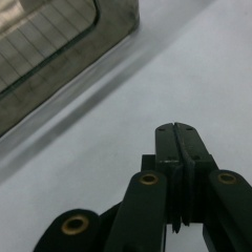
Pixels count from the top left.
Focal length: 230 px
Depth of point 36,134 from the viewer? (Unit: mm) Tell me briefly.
The depth of point 36,134 is 152mm.

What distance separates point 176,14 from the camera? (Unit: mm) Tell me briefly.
The estimated depth of point 176,14 from the camera is 167mm.

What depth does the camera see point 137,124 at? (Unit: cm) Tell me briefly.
In camera coordinates, point 137,124 has a depth of 14.6cm.

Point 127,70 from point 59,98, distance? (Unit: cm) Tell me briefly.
The 3D distance between point 127,70 and point 59,98 comes to 4.9cm.

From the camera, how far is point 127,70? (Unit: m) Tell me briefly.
The distance between the lens and point 127,70 is 0.158m.

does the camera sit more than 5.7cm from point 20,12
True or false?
true

